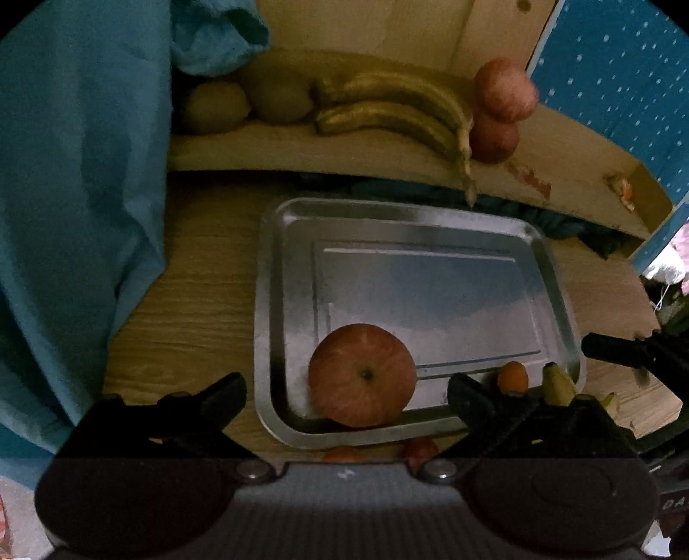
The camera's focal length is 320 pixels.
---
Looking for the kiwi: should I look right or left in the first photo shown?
left

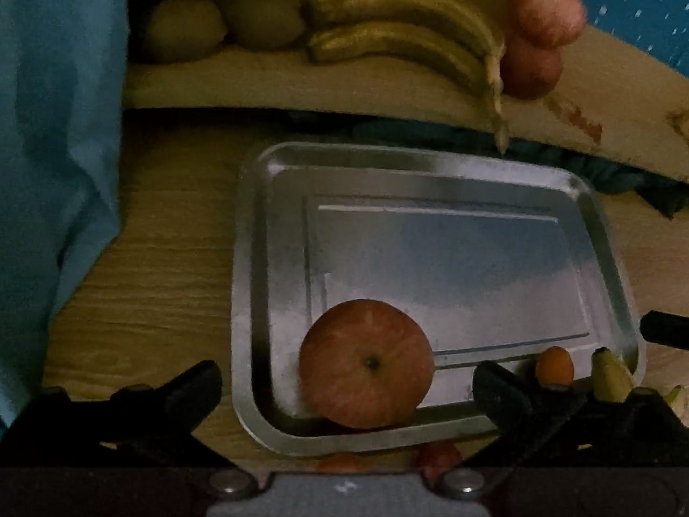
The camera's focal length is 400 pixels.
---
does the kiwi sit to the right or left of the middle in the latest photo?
left

